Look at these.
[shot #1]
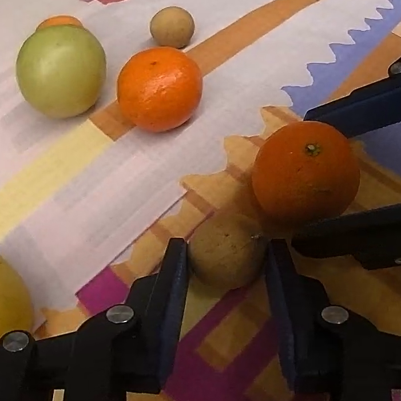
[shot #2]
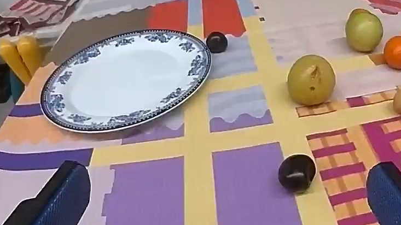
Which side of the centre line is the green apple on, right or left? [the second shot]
right
